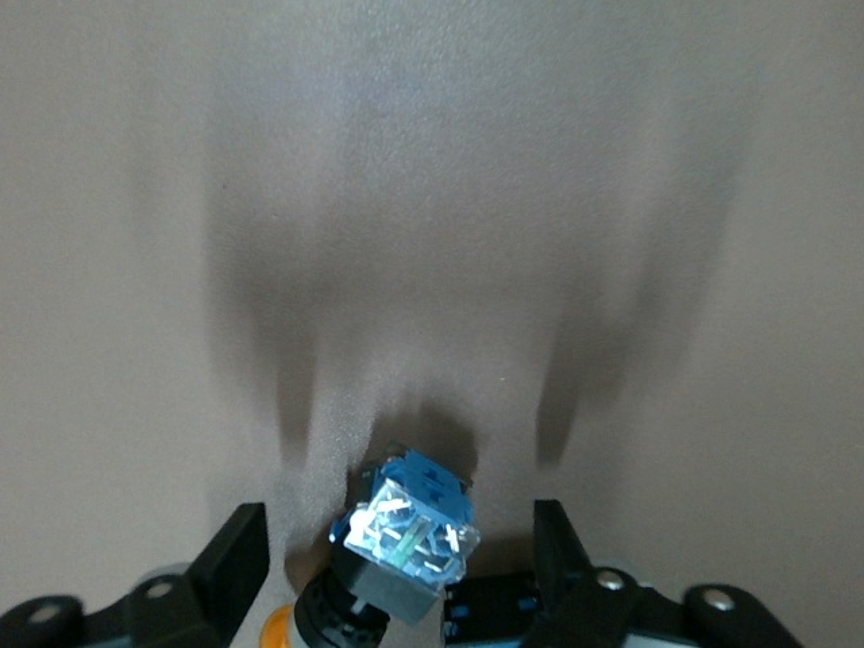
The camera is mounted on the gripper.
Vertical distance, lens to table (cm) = 15.4
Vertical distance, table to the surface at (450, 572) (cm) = 2.7
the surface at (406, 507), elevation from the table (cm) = 2.7
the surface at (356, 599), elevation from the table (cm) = 2.5
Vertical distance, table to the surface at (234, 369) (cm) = 0.0
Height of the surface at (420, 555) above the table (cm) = 2.7
